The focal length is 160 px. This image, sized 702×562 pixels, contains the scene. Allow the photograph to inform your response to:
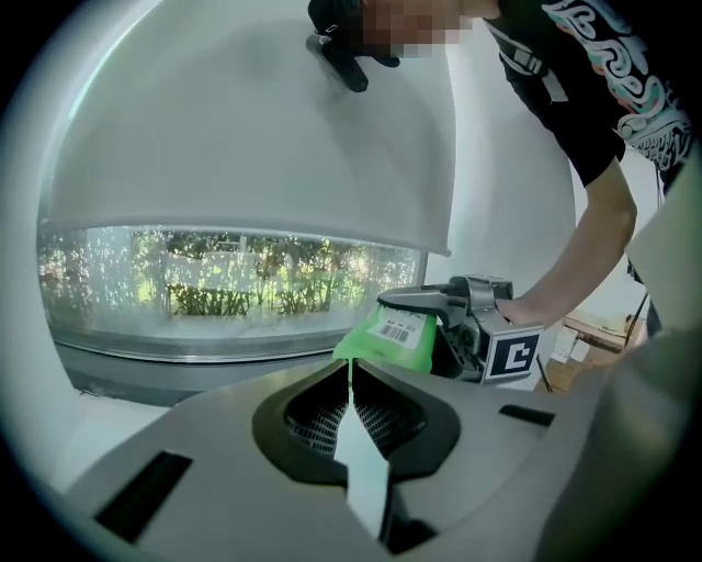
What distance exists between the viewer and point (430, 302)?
18.4cm

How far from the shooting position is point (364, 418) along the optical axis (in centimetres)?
9.0

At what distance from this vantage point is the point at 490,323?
0.125 meters

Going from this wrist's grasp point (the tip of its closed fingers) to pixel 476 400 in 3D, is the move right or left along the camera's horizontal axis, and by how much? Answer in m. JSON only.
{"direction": "right", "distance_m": 0.042}

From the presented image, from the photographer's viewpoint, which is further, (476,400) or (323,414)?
(323,414)

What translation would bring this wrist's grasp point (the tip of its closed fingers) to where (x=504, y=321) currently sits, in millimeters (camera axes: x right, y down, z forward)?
(135, -15, 11)

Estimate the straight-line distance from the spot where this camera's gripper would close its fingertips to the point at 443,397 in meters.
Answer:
0.063

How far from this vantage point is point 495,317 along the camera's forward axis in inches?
5.08

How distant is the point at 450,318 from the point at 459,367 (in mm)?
57

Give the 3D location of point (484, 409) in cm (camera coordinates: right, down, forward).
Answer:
(4.9, 4.8, 4.1)

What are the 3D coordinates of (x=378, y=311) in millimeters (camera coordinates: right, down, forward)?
(33, 37, 195)

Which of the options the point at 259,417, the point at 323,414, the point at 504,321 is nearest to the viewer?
the point at 259,417

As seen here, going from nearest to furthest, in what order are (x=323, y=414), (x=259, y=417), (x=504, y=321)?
(x=259, y=417) < (x=323, y=414) < (x=504, y=321)

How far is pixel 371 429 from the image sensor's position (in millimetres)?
80

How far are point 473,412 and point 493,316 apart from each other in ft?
0.431

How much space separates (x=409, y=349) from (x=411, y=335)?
0.022 metres

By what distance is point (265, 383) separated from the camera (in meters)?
0.066

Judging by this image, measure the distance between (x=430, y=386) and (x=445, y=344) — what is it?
0.140m

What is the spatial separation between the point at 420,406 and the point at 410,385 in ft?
0.051

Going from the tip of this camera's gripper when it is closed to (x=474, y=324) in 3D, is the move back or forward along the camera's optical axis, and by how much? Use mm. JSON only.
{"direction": "forward", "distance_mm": 28}

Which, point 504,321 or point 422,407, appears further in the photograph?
point 504,321

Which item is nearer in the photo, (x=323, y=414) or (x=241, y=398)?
(x=241, y=398)

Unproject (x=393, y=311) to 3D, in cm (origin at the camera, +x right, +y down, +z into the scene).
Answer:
(5.0, 3.8, 19.4)

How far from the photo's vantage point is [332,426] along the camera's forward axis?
84mm

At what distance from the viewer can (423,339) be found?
152 millimetres

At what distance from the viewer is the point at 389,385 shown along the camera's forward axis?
68 mm

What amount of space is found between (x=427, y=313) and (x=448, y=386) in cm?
13.4
